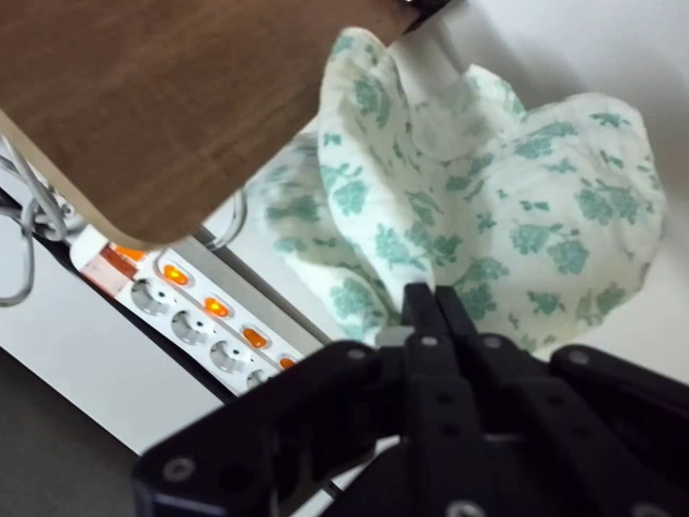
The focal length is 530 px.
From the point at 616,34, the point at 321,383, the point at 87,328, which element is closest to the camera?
the point at 321,383

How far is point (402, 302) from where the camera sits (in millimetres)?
169

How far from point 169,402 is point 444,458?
1.753 feet

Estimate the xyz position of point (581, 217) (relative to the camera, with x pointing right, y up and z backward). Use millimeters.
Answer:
(83, 14, -185)

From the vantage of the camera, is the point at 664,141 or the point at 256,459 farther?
the point at 664,141

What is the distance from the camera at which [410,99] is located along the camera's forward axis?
369 millimetres

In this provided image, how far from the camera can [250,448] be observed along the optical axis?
90mm

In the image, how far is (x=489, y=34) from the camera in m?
0.344

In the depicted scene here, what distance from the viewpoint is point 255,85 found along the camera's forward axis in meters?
0.217

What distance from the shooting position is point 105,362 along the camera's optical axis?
1.788ft

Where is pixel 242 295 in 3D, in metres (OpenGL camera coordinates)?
(-0.087, -0.032, -0.447)

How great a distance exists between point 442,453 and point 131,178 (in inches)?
5.30

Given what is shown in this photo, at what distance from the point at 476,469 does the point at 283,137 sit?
0.171m

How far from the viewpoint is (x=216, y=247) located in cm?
45.9

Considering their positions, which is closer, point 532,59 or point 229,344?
point 532,59

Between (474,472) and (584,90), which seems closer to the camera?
(474,472)

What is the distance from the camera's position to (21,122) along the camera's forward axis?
15.2 centimetres

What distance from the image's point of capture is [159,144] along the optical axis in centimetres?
18.0

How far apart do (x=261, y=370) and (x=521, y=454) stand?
0.407 m

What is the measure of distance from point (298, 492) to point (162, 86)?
0.146 metres

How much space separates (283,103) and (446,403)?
165 millimetres

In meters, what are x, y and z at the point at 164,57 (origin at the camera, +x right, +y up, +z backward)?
(-0.065, 0.073, -0.190)

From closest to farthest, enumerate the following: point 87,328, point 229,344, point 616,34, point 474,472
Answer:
point 474,472, point 616,34, point 229,344, point 87,328
